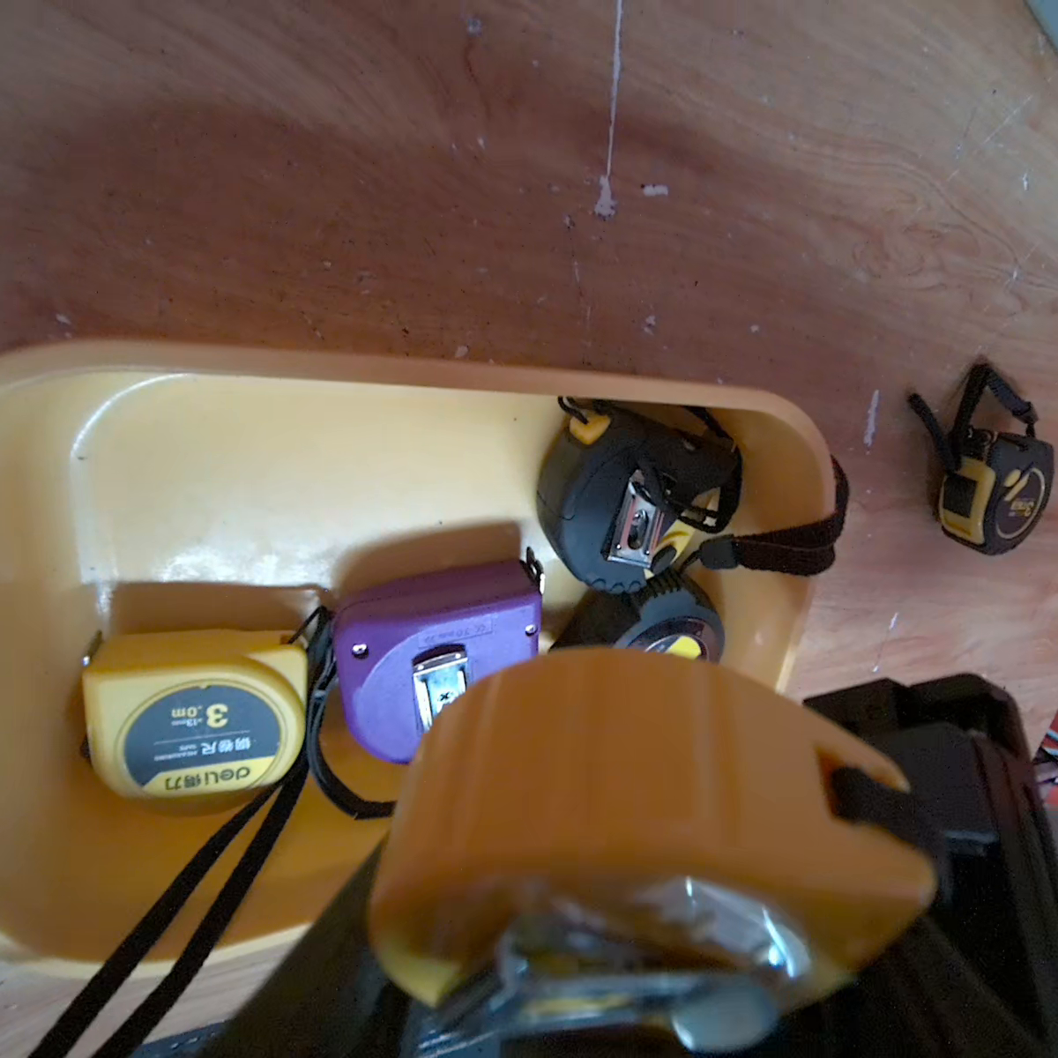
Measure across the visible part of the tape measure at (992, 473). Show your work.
Physical size ≈ 9.8 cm
Edge pixels: (969, 376), (1011, 550)
Size in the image = √((1011 − 969)² + (550 − 376)²) = 179 px
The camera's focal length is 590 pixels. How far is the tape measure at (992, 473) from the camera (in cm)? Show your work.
Distance = focal length × physical size / size in the image = 590 × 9.8 / 179 = 32.3 cm
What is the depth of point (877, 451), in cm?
31.5
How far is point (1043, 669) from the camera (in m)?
0.521
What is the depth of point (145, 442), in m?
0.171
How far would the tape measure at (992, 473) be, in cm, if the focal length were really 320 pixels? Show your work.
Distance = focal length × physical size / size in the image = 320 × 9.8 / 179 = 17.5 cm
